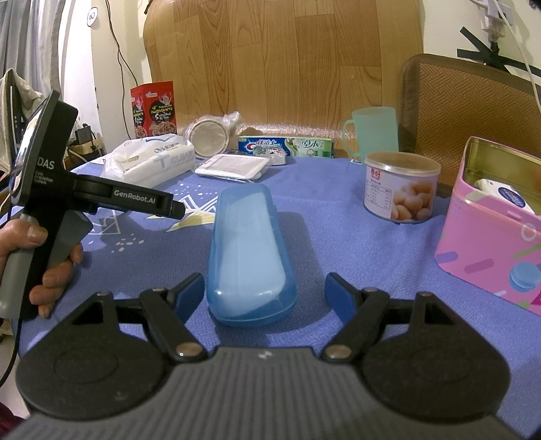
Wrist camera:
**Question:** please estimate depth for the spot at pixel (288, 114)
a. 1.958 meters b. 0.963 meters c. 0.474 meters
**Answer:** c.

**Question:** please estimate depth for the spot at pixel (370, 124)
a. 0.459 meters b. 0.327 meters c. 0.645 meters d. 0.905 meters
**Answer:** b.

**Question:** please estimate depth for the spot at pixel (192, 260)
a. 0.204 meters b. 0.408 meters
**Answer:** a.

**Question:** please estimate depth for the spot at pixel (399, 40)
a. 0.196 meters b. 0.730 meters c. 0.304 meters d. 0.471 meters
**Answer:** c.

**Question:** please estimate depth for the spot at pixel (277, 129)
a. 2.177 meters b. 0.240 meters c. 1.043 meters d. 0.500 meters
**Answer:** d.

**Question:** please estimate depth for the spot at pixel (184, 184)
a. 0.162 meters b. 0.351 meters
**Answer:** b.

